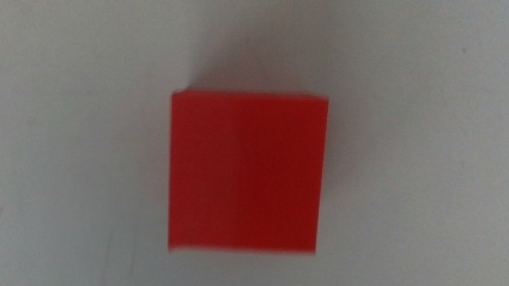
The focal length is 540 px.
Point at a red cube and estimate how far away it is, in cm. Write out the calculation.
Location: (246, 135)
Edges: (245, 249), (250, 93)
Apparent span = sqrt((250 - 245)^2 + (249 - 93)^2) = 156 px
Physical span: about 4.8 cm
Distance = focal length * physical span / apparent span = 540 * 4.8 / 156 = 16.6 cm
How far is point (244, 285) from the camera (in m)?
0.234
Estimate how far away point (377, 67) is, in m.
0.207
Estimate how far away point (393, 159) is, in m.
0.216
